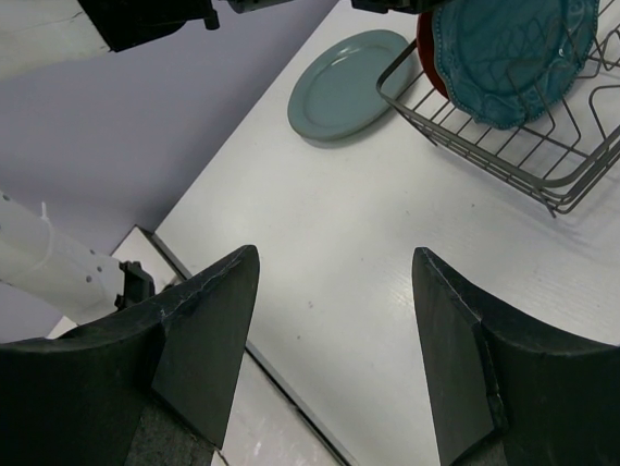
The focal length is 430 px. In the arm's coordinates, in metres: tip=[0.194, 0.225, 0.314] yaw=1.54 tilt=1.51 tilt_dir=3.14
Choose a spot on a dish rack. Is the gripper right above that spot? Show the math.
Dish rack: pixel (554, 158)
Spot straight below the gripper: (521, 406)
Gap right in the image ~ 0.088 m
Gap up in the image ~ 0.229 m
Image right, in the arm's axes = (cos(yaw), sin(yaw)) = (cos(1.54), sin(1.54)) = (0.031, 1.000)
Image up, in the arm's axes = (-sin(yaw), cos(yaw)) = (-1.000, 0.031)
Move = gap right * image right + gap up * image up = 0.088 * (0.031, 1.000) + 0.229 * (-1.000, 0.031) = (-0.226, 0.095) m
New position = tip + move = (0.194, 0.225) + (-0.226, 0.095) = (-0.032, 0.320) m
Length of the move = sqrt((-0.226)**2 + 0.095**2) = 0.245 m
Lined up (within 0.02 m)? 0.245 >= 0.02, so no
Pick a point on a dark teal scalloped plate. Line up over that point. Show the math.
Dark teal scalloped plate: pixel (512, 40)
Spot straight below the gripper: (521, 406)
Gap right in the image ~ 0.086 m (measured parallel to the ground, though from here the point appears left of the landing spot)
Gap up in the image ~ 0.316 m
Image right, in the arm's axes = (cos(yaw), sin(yaw)) = (cos(1.54), sin(1.54)) = (0.031, 1.000)
Image up, in the arm's axes = (-sin(yaw), cos(yaw)) = (-1.000, 0.031)
Move = gap right * image right + gap up * image up = 0.086 * (0.031, 1.000) + 0.316 * (-1.000, 0.031) = (-0.313, 0.096) m
New position = tip + move = (0.194, 0.225) + (-0.313, 0.096) = (-0.119, 0.321) m
Length of the move = sqrt((-0.313)**2 + 0.096**2) = 0.327 m
Already lined up (within 0.02 m)? 0.327 >= 0.02, so no
